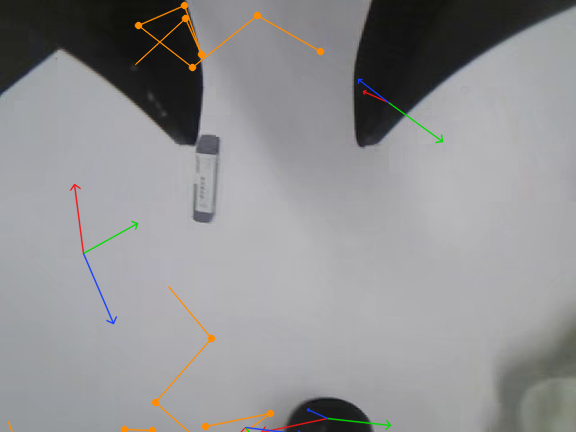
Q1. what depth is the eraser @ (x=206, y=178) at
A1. 317mm

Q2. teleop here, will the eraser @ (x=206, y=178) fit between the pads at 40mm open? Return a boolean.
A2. true

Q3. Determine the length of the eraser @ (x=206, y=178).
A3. 64mm

